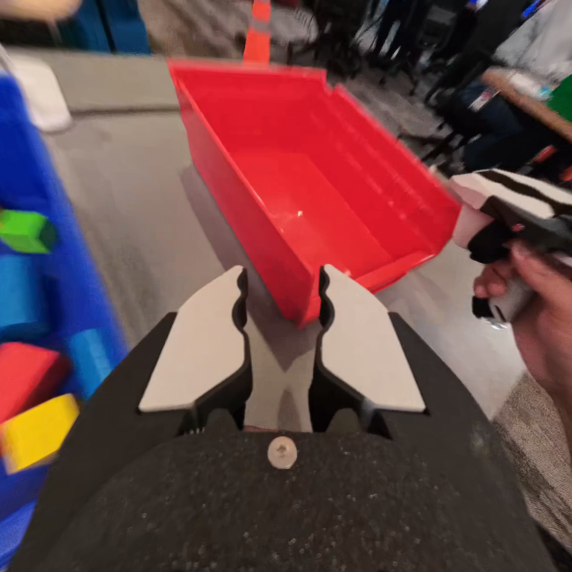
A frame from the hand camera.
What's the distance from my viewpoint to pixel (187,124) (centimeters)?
About 27.3 cm
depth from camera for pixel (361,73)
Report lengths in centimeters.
About 278.9 cm
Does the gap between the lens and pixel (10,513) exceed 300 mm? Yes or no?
No
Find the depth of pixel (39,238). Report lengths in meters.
About 0.210 m
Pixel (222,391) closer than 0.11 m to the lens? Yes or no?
Yes
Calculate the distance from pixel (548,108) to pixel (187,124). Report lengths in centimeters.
About 146.2 cm
